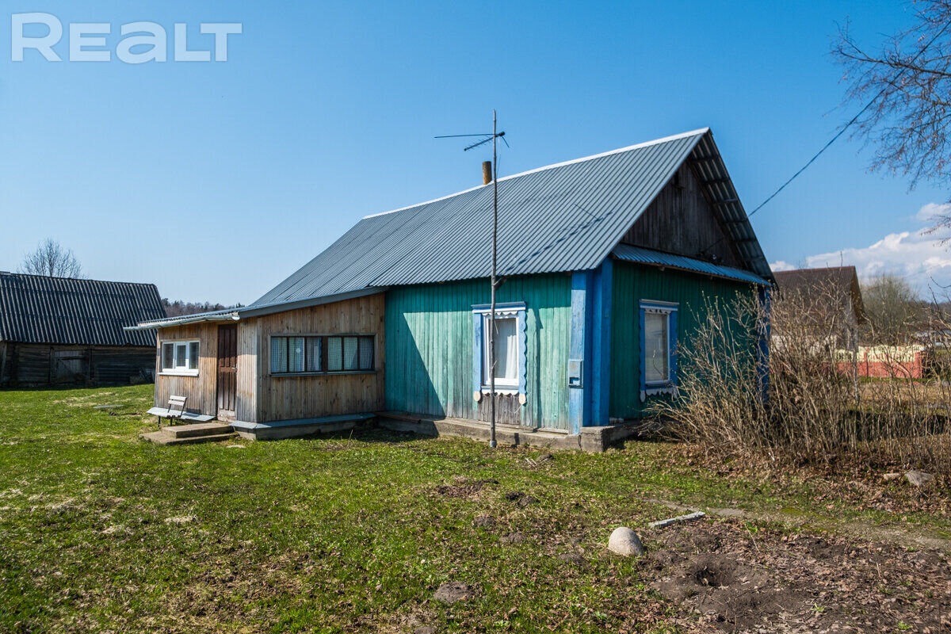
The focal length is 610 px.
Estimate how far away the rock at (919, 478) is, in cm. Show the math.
Endpoints: (904, 473), (932, 482)
Real size ≈ 38.0 cm
Size in pixels = √((932 - 904)² + (482 - 473)²) = 29 px
Depth = focal length × real size / size in pixels = 610 × 38.0 / 29 = 799.3 cm
